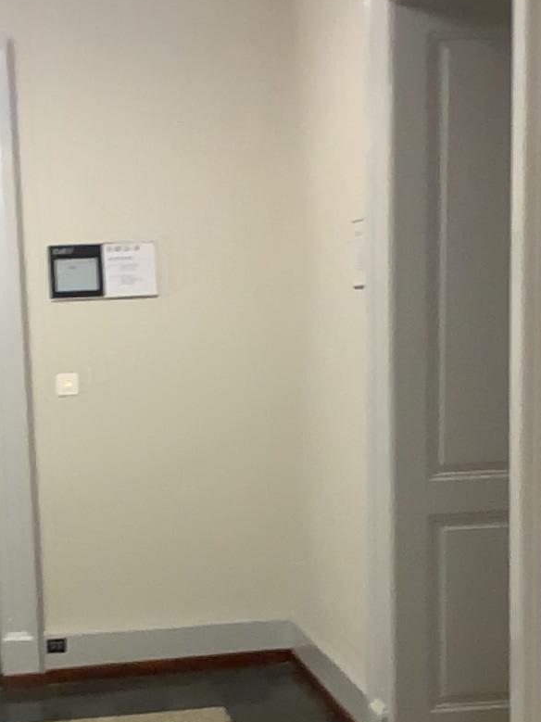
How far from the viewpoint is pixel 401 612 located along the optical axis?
180 inches

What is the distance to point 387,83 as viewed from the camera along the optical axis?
4430 mm

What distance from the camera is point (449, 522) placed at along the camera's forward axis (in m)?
4.60

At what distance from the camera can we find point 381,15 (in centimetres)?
442

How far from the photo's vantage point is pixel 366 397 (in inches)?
183
